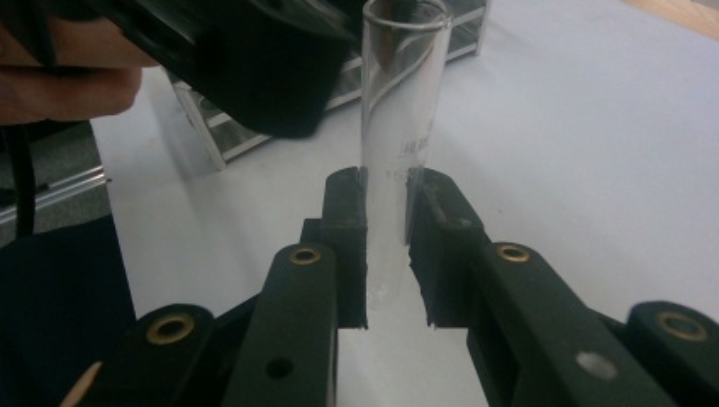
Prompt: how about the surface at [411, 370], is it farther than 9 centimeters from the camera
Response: Yes.

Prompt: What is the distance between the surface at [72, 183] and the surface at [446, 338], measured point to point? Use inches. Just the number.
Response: 52.8

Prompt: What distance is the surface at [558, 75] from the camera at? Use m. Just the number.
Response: 0.303

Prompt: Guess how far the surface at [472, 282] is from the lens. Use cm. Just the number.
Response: 7.7

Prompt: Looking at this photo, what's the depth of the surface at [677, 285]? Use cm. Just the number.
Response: 19.3

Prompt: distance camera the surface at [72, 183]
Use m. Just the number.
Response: 1.136

